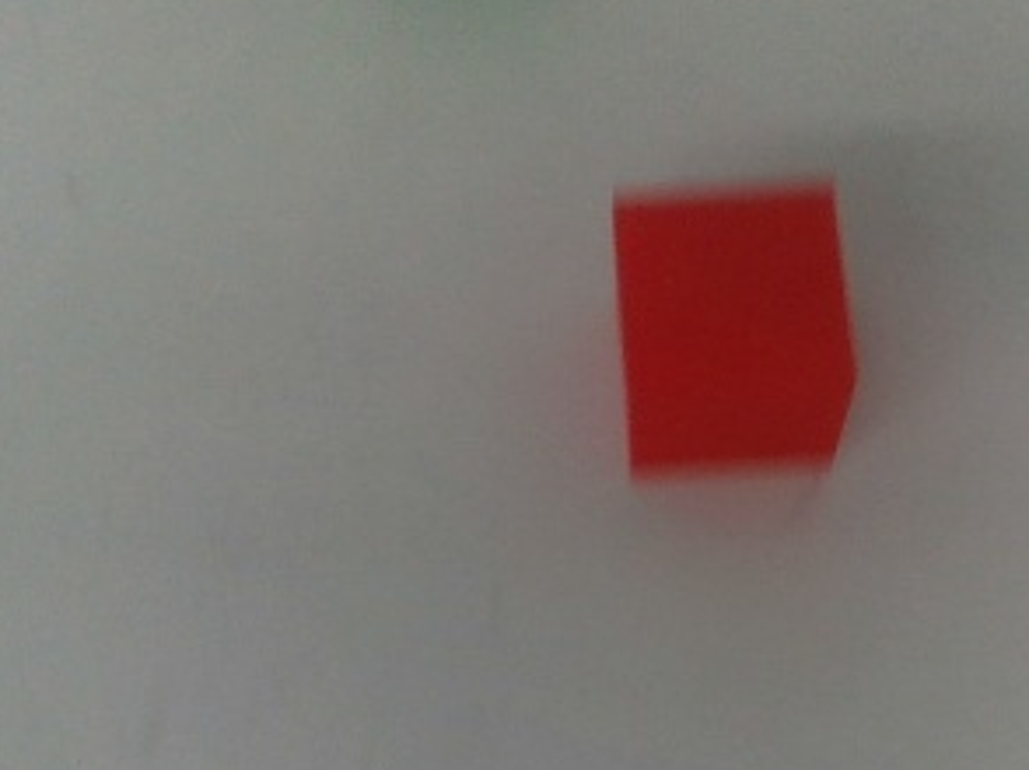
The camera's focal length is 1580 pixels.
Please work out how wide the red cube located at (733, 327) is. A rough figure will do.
About 5 cm.
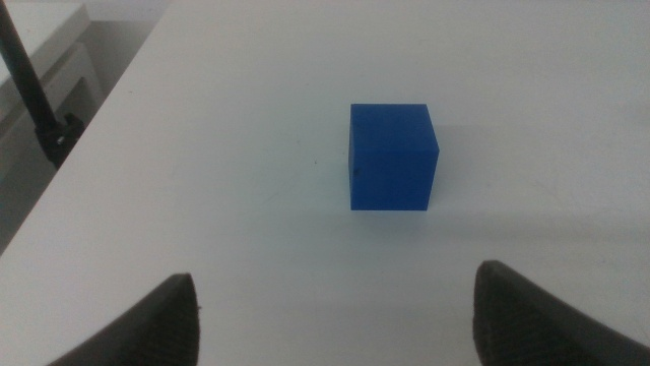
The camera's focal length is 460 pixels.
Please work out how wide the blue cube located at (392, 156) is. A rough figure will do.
About 5 cm.
